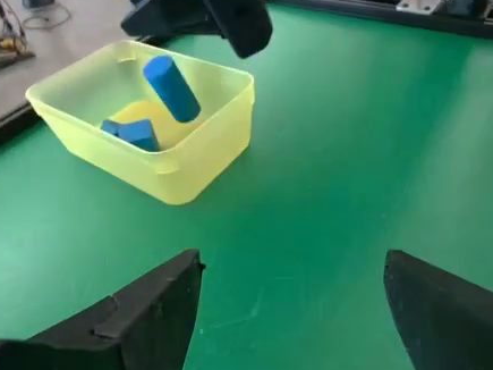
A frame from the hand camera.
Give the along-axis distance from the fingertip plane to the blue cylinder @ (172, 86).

around 25.1 centimetres

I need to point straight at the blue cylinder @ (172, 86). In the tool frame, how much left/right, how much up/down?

left by 9.1 centimetres and up by 3.9 centimetres

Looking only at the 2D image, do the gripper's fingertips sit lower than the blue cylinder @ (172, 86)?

yes

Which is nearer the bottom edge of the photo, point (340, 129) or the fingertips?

the fingertips

